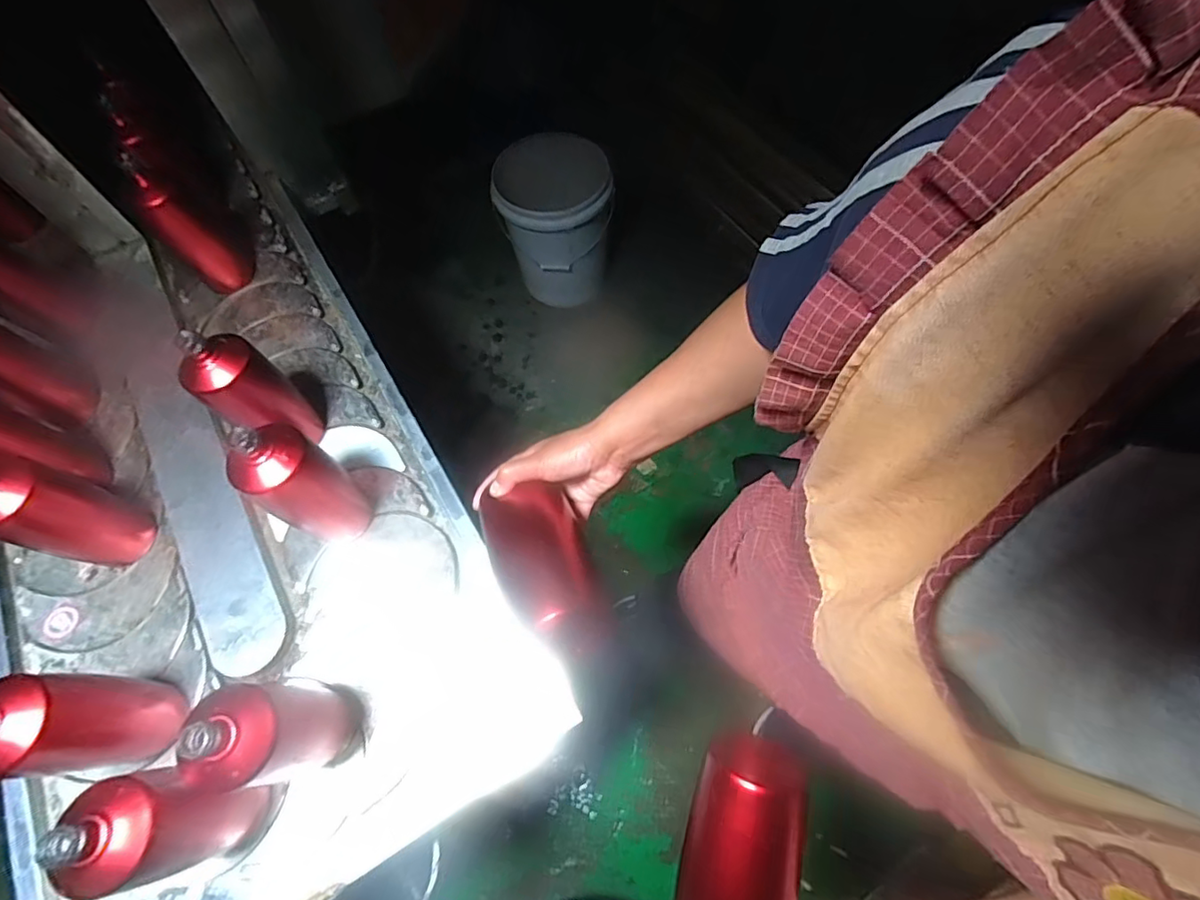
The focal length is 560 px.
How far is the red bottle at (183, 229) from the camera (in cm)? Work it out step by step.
Endpoints: (129, 167), (251, 281)
Real size ~ 24.0 cm
Size in pixels = sqrt((251 - 129)**2 + (281 - 167)**2) = 167 px
Depth = focal length * real size / size in pixels = 560 * 24.0 / 167 = 80.5 cm
